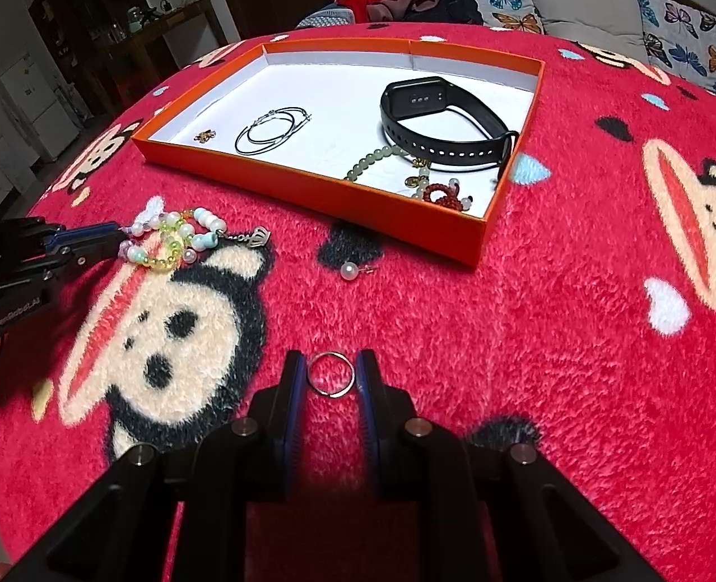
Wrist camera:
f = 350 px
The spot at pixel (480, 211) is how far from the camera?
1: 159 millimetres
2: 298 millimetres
1
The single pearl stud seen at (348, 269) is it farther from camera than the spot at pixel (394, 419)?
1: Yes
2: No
1
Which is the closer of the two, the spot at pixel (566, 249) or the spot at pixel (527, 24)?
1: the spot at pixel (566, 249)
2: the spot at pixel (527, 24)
1
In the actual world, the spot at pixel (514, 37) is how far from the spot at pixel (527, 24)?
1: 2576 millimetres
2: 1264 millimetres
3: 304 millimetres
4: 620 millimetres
2
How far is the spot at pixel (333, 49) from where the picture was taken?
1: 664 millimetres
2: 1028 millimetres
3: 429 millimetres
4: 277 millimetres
4
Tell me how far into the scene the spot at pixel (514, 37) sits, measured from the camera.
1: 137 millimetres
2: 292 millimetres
2
